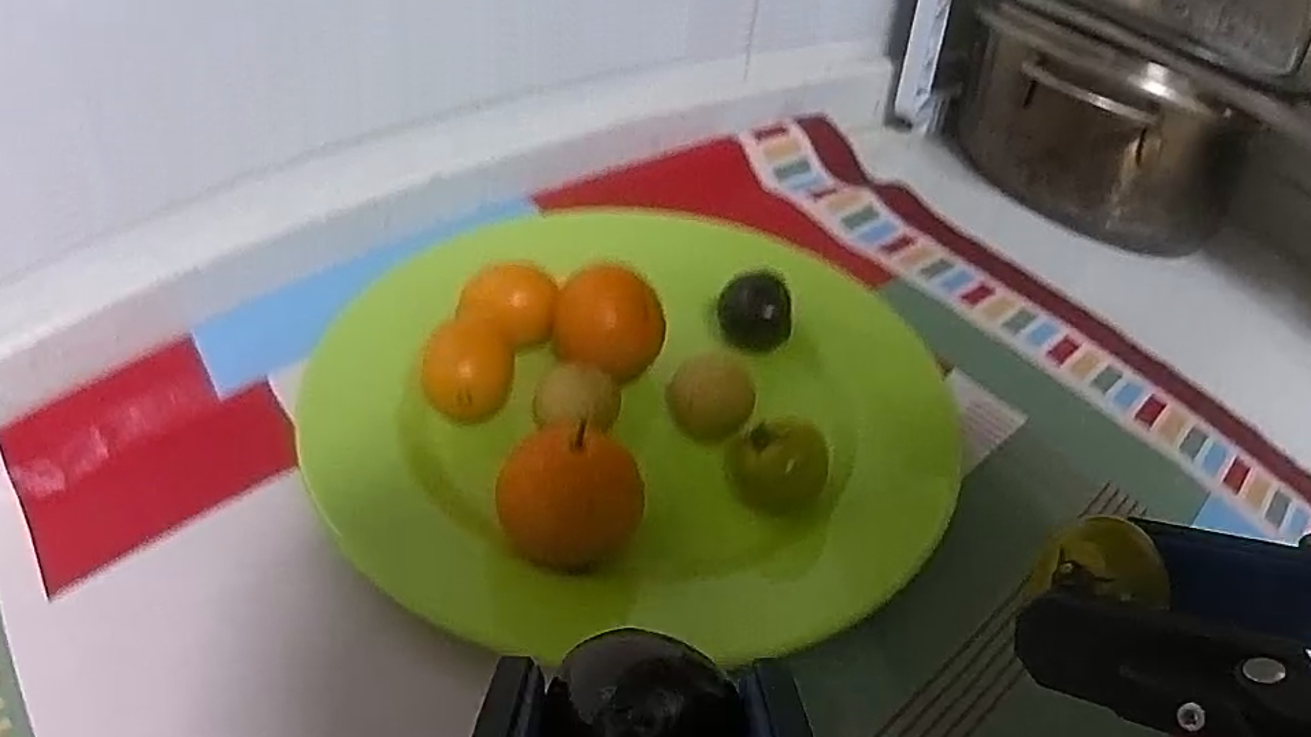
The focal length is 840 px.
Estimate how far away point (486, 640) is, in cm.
20.3
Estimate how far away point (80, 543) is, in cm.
23.0
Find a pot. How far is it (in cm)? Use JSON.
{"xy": [1095, 136], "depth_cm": 38.4}
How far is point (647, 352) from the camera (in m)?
0.280
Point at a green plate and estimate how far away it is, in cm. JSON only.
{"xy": [715, 574], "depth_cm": 23.4}
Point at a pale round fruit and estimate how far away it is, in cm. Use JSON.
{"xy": [569, 395], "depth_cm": 25.8}
